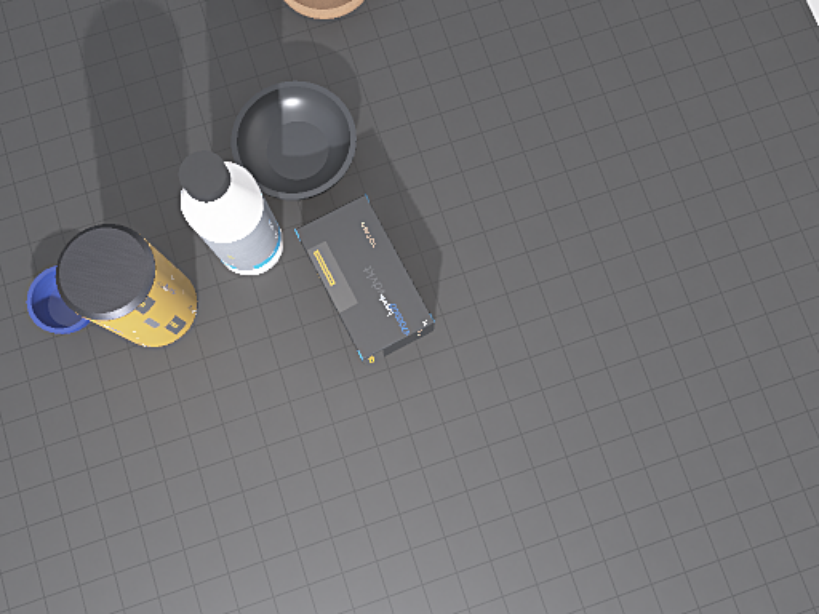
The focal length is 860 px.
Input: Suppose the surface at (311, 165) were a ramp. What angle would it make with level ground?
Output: About 2°.
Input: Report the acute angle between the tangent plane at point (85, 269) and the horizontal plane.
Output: About 0°.
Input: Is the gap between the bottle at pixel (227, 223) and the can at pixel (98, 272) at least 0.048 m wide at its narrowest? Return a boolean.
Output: False
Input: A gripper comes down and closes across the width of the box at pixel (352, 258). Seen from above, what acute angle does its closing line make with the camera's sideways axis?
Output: About 27°.
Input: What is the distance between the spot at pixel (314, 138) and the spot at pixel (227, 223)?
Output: About 0.167 m.
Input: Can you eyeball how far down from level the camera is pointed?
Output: About 79°.
